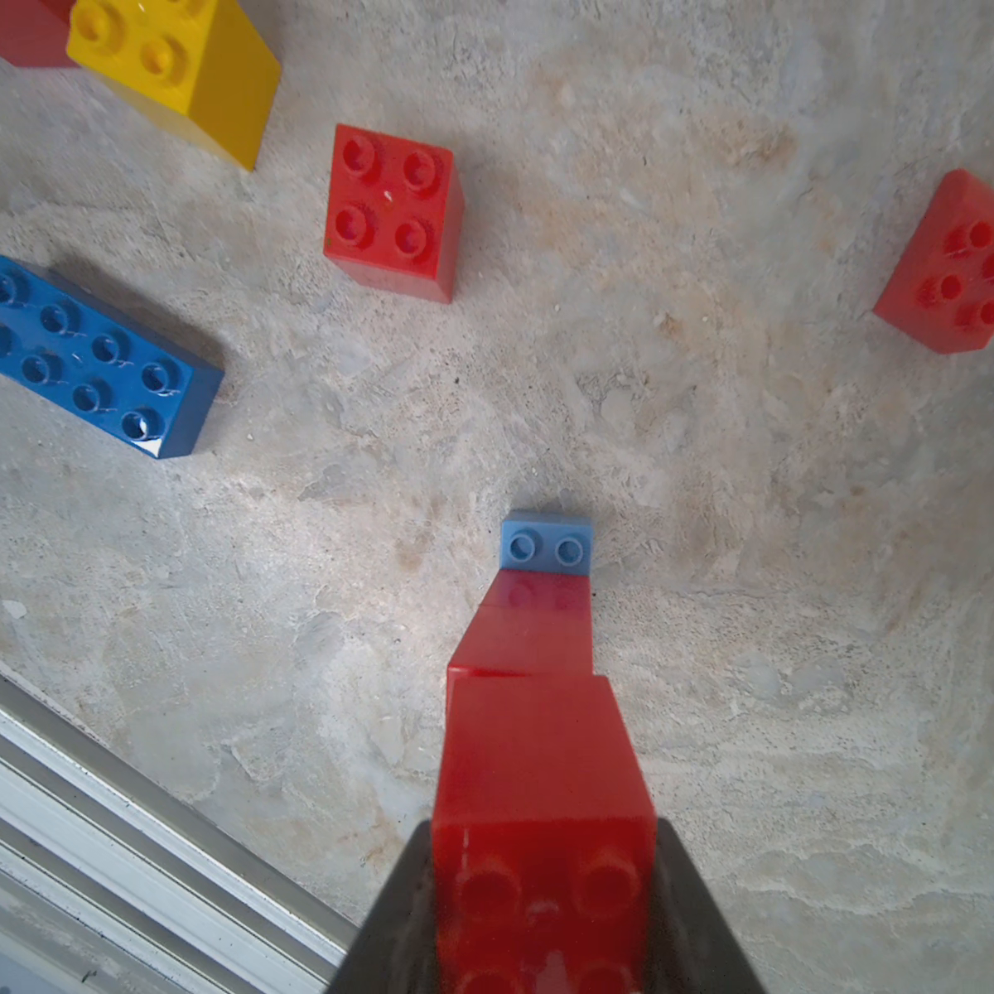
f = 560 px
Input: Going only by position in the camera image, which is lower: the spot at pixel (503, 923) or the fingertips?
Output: the spot at pixel (503, 923)
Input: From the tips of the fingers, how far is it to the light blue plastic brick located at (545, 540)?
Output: 108 mm
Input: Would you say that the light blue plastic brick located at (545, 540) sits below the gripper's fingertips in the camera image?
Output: no
